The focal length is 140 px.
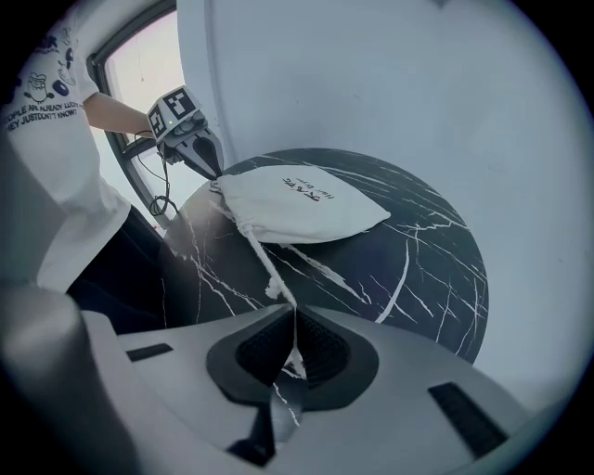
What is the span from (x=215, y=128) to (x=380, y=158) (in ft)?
2.463

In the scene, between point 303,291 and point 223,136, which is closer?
point 303,291

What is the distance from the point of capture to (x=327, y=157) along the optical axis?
1.604 ft

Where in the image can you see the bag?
(298, 205)

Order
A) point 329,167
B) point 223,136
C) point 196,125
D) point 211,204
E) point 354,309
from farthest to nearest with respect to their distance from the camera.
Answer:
point 223,136 → point 329,167 → point 211,204 → point 196,125 → point 354,309

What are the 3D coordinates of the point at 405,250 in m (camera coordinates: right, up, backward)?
(0.193, -0.025, -0.211)

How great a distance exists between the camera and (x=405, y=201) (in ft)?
1.005

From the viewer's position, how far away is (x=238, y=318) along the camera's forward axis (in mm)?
77

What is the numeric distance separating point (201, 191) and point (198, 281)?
29.1 cm

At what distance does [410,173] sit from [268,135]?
0.603 meters

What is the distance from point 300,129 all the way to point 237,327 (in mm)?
665

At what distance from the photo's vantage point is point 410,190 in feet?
1.135

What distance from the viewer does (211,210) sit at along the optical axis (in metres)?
0.290

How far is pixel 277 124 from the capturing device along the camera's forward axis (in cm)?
48.2

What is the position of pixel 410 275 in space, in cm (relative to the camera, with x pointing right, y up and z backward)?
(18.0, -6.2, -18.0)

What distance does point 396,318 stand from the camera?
0.142 meters

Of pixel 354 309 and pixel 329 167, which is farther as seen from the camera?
pixel 329 167

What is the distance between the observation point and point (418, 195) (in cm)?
33.1
